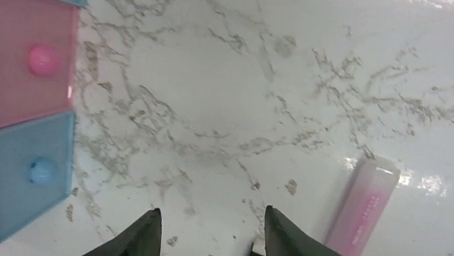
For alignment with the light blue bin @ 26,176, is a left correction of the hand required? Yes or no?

yes

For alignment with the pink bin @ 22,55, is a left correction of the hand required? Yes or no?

yes

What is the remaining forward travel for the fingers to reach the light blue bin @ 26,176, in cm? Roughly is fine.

6 cm

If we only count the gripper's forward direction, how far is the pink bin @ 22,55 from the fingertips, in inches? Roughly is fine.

4 in

